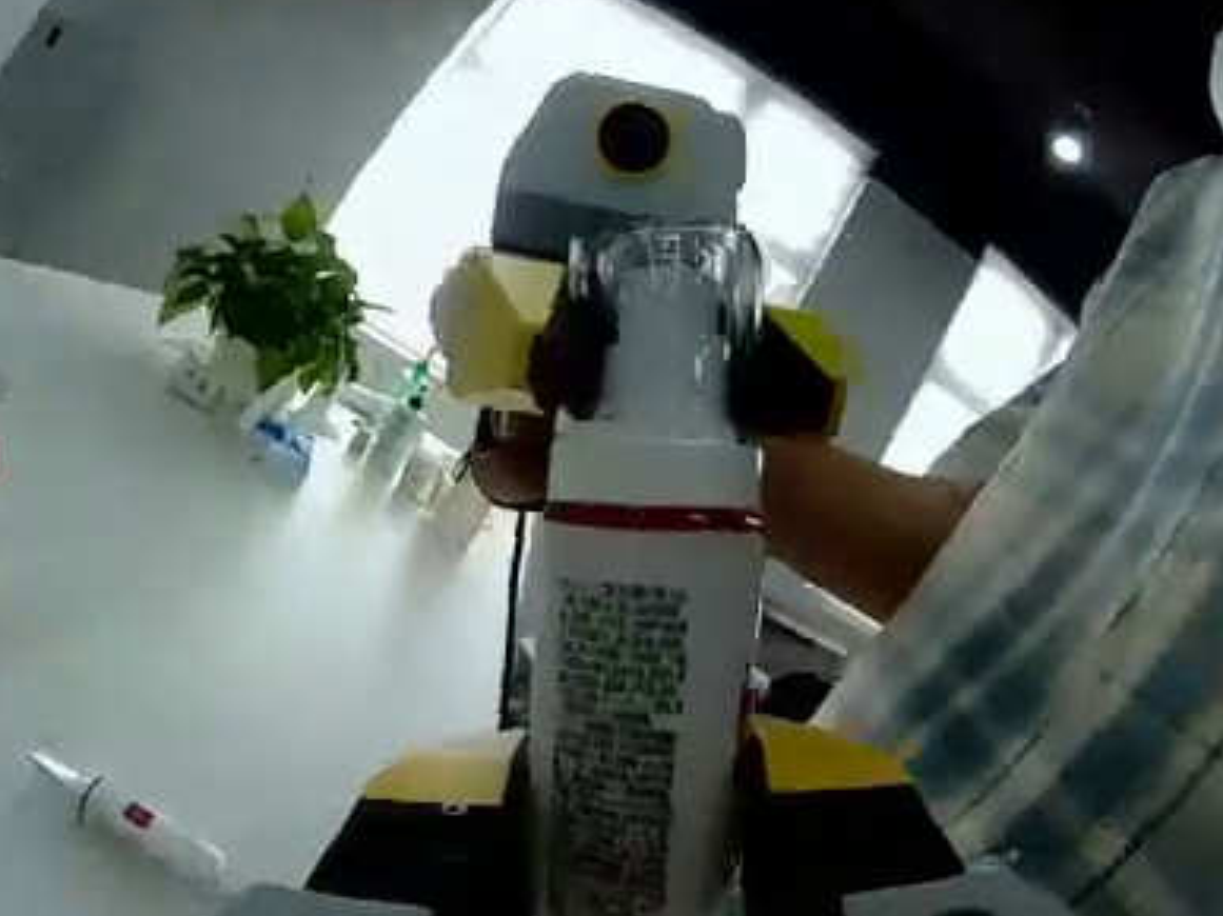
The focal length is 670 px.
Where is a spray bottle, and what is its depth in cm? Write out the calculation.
Position in the image: (646, 566)
Edge pixels: (539, 611), (757, 626)
Size in the image = √((757 - 539)² + (626 - 611)²) = 219 px
True size ≈ 3.1 cm
Distance from the camera = focal length · true size / size in the image = 670 · 3.1 / 219 = 9.5 cm
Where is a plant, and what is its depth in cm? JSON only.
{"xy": [273, 289], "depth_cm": 93.7}
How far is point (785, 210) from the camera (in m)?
2.69
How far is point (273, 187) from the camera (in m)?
2.30
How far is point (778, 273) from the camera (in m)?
2.70
